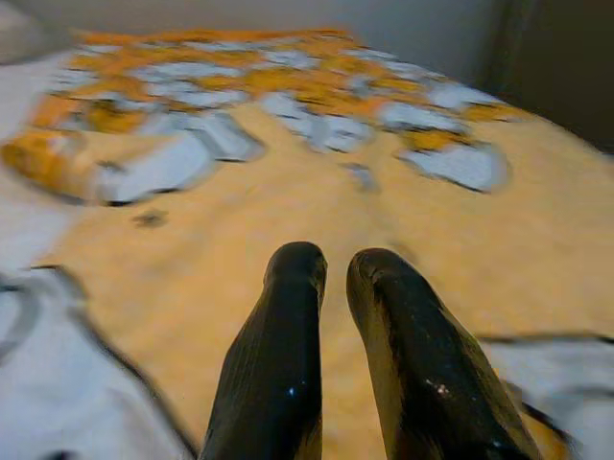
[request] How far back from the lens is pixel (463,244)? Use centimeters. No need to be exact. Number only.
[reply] 35
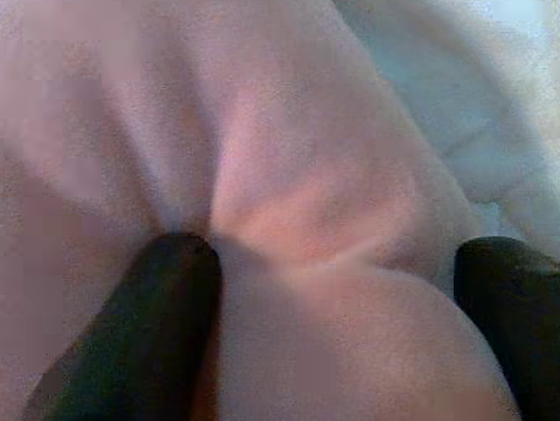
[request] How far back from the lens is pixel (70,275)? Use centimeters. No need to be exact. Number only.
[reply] 9
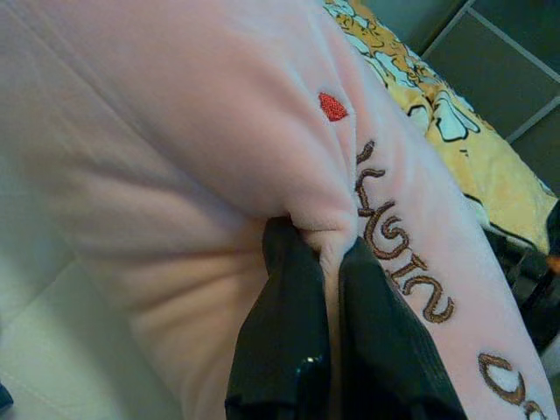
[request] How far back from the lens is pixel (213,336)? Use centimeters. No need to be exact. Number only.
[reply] 10
